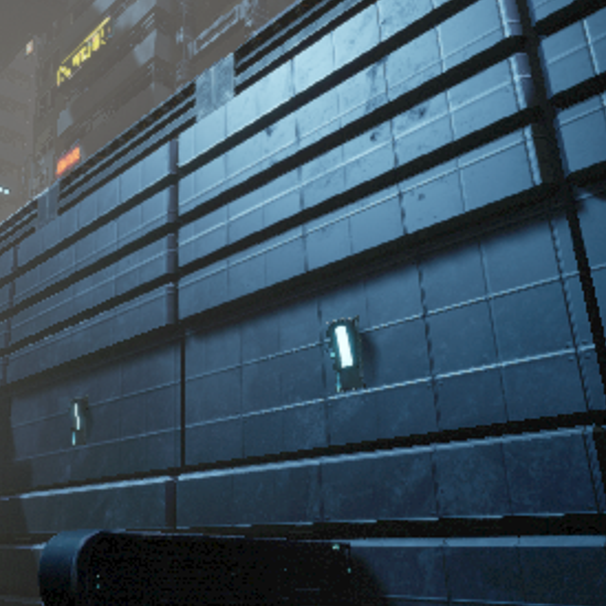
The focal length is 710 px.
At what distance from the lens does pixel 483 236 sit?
8345 millimetres

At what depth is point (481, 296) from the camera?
8.20m

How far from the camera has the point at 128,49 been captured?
3510 cm

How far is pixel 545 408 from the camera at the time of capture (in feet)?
24.6

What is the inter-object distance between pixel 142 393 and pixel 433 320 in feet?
17.9

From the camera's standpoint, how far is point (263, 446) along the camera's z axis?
9717mm

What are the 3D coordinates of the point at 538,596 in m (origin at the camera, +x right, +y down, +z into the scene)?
(2.00, 2.60, 6.93)

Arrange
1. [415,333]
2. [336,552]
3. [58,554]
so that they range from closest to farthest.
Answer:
[58,554], [336,552], [415,333]

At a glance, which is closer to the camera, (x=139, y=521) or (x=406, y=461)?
(x=406, y=461)

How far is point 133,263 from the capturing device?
40.8 feet

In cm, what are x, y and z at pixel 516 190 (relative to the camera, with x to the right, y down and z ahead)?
(212, -117, 798)

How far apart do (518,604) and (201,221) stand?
274 inches

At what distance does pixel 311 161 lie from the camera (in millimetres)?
10044

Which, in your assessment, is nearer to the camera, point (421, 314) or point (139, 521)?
point (421, 314)

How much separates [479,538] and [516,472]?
77 centimetres

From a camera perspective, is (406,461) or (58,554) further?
(406,461)

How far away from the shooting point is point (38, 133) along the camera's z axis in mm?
43325

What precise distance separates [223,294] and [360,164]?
2787 mm

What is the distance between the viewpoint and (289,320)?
9.93 meters

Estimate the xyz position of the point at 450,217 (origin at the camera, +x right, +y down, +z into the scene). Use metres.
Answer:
(1.56, -0.96, 8.41)

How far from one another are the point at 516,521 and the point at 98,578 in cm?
395

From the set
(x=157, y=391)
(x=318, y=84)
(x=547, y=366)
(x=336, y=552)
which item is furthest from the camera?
(x=157, y=391)

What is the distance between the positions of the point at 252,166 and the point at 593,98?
478 centimetres
